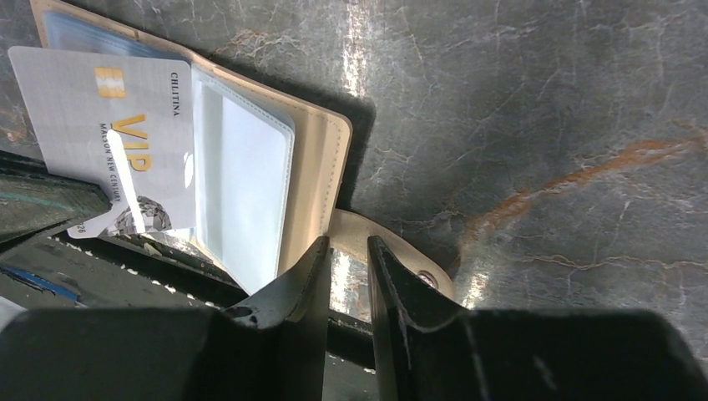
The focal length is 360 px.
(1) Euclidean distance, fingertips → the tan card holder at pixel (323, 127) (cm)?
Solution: The tan card holder at pixel (323, 127) is 4.9 centimeters away.
